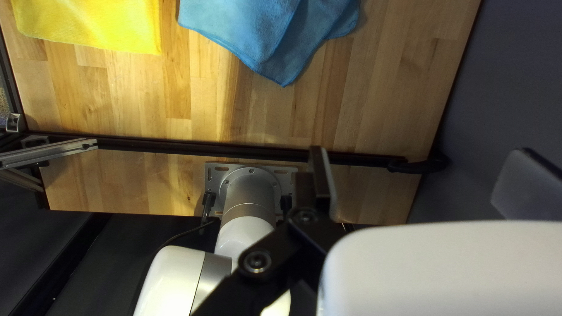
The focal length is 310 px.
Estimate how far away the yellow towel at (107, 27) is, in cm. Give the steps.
True size ≈ 21.2 cm
Edges: (17, 27), (159, 27)
Apparent size = 159 − 17 = 142 px
Distance = focal length × true size ÷ apparent size = 310 × 21.2 ÷ 142 = 46.3 cm
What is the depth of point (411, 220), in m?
0.688
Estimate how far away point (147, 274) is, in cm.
35.5
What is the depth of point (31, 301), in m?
0.701
